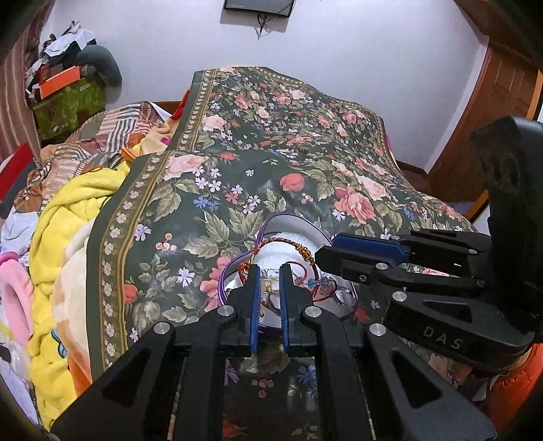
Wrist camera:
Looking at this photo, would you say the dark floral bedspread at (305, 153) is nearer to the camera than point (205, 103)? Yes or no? yes
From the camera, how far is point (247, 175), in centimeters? 23.2 cm
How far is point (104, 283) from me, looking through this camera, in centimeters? 13.1 cm
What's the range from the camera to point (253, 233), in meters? 0.192 m
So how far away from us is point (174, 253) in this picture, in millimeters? 155 mm
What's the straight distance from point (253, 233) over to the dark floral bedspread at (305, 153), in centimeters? 17.7 cm
